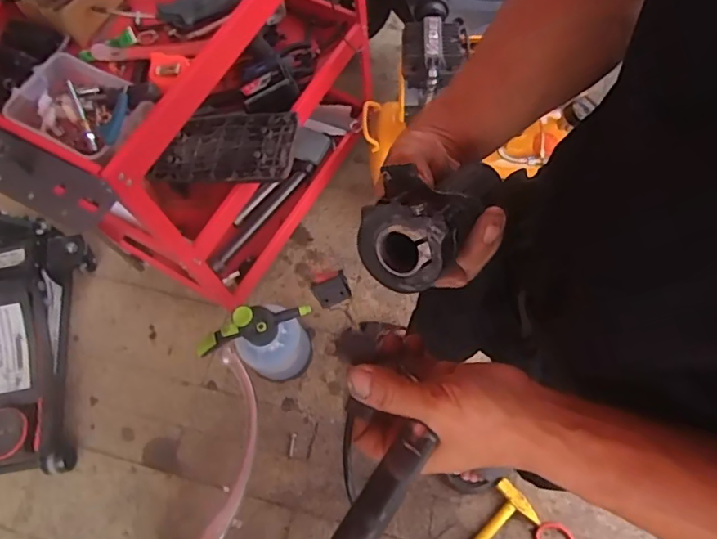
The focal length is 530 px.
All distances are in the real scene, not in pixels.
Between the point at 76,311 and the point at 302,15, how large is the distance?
34.53 inches

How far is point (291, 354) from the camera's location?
3.858 ft

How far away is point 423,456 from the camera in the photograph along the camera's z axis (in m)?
0.301

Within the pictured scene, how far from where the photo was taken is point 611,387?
0.329 metres

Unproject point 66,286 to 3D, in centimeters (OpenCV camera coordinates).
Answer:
(-70.6, 4.1, 131.0)

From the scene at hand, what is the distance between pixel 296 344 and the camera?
1169 millimetres

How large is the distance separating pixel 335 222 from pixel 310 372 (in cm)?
39.9

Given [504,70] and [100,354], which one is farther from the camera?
[100,354]

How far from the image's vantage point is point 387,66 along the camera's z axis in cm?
153.5

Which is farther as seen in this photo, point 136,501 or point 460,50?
point 136,501

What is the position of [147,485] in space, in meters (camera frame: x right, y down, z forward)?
(-0.464, 0.475, 1.198)

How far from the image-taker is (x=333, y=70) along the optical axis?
1.060 m

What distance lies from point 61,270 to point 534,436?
4.213ft

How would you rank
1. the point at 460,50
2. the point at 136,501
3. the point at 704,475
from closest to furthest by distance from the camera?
1. the point at 704,475
2. the point at 460,50
3. the point at 136,501

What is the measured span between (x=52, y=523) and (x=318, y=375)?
0.650 metres

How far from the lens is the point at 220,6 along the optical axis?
0.805 m

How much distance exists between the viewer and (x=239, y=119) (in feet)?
3.342

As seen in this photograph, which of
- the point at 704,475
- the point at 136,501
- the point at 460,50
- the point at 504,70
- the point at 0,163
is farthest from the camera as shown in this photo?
the point at 136,501

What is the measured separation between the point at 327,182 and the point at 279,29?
1.247ft

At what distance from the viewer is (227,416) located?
125.0 centimetres

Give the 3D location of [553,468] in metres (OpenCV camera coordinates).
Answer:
(0.110, 0.112, 0.301)

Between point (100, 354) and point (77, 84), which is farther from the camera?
point (100, 354)

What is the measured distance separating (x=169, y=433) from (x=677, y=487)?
3.807 ft
